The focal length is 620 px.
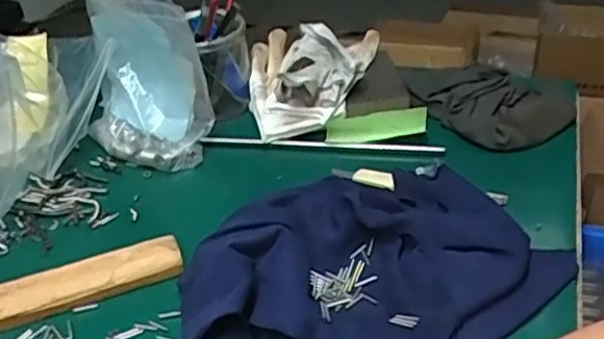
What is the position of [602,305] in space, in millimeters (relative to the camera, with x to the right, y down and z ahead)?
(348, 157, 719)

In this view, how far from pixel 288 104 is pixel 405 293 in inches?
9.94

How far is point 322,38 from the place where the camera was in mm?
629

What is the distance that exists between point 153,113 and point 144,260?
181mm

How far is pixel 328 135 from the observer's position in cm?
61.6

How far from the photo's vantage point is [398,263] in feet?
1.442

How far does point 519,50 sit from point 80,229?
194.4cm

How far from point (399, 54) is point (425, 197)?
59.2cm

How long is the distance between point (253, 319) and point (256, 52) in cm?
36.6

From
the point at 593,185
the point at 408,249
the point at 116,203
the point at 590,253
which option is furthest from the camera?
the point at 593,185

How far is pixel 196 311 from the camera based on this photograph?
397mm

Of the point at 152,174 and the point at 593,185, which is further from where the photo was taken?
the point at 593,185

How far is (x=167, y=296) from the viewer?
45.5 cm

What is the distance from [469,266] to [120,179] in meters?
0.322

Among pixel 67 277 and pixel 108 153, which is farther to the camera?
pixel 108 153

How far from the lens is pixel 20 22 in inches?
30.37

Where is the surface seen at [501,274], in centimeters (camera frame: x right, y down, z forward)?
(13.7, 7.2, 42.6)

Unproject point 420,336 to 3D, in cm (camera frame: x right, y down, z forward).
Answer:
(7.4, 10.5, 39.2)

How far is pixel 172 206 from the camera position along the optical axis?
1.811 feet

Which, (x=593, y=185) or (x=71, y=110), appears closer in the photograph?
(x=71, y=110)

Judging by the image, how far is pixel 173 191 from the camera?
1.845ft

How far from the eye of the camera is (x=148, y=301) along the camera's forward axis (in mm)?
456

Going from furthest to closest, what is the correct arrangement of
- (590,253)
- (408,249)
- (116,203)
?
(590,253)
(116,203)
(408,249)
